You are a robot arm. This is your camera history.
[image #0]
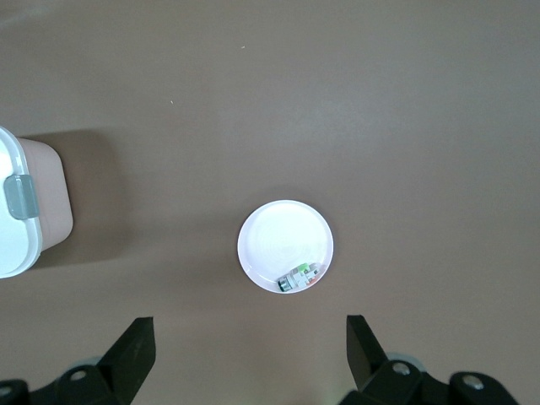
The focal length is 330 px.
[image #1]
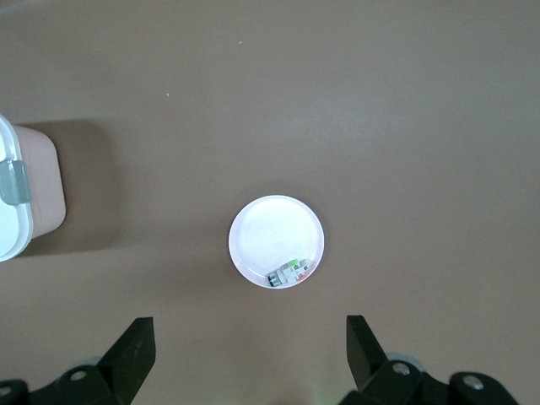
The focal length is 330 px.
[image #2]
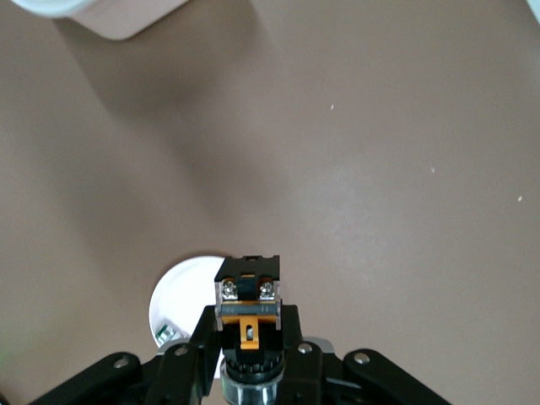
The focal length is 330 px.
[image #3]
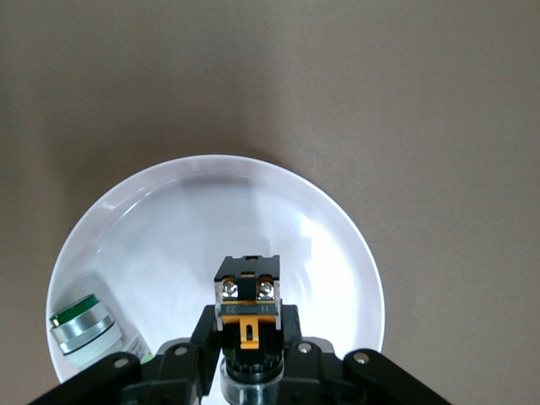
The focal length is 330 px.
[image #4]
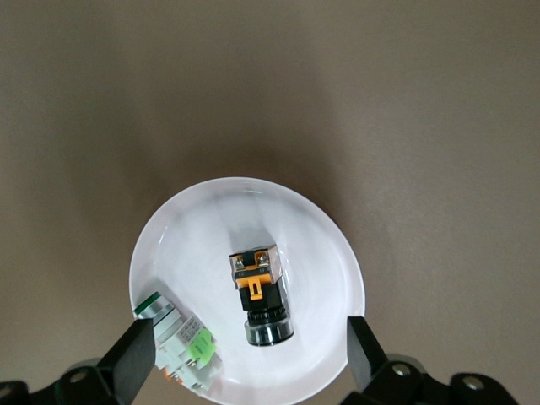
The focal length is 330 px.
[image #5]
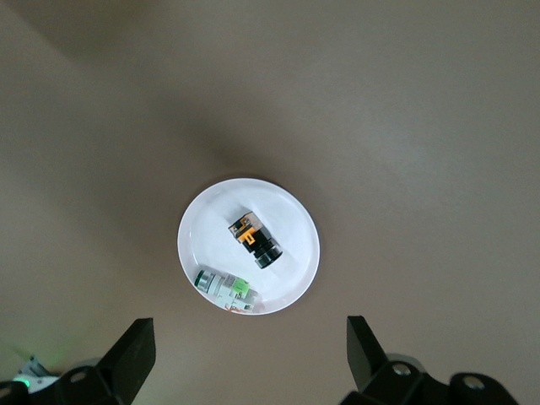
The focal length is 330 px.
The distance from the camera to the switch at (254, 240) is 393 mm.
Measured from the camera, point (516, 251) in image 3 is 202 mm away.
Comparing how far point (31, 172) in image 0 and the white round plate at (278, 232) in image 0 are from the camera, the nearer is point (31, 172) in image 0.
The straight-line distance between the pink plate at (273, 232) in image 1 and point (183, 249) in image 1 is 184 mm.
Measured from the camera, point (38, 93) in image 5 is 426 mm away.
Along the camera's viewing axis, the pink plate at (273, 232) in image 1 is 646 mm out.
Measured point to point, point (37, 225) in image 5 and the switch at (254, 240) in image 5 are 331 mm apart.
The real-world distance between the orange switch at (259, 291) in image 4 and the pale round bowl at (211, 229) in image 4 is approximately 67 mm.
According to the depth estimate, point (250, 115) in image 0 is 618 mm from the camera.
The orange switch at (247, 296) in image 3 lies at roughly 141 mm from the camera.
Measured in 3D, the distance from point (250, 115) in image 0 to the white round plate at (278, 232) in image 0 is 231 mm.
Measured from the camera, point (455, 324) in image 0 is 668 mm away.
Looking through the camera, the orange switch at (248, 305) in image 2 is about 142 mm away.
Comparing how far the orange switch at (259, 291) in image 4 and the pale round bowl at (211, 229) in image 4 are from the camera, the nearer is the orange switch.
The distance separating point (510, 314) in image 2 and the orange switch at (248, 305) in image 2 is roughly 499 mm.
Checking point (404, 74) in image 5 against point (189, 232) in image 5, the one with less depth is point (404, 74) in image 5.
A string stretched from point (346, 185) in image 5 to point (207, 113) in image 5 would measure 194 mm.
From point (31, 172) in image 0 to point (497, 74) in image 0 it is 826 mm.
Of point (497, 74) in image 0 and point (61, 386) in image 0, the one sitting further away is point (497, 74) in image 0.
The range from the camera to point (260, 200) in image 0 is 638 mm.
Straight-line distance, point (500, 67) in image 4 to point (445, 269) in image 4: 143 mm.
